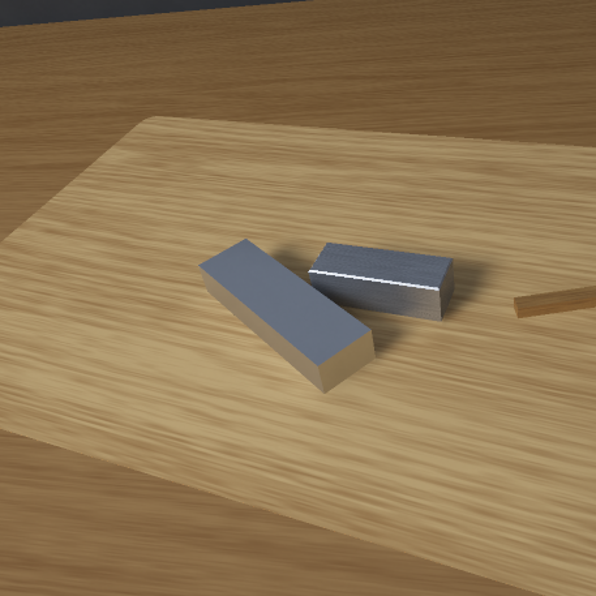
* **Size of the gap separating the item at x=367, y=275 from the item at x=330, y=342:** 5 millimetres
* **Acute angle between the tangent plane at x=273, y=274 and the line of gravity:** 90°
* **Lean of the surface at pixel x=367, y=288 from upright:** 0°
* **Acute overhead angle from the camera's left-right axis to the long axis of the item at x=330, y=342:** 54°
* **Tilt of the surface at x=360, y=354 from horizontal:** 90°
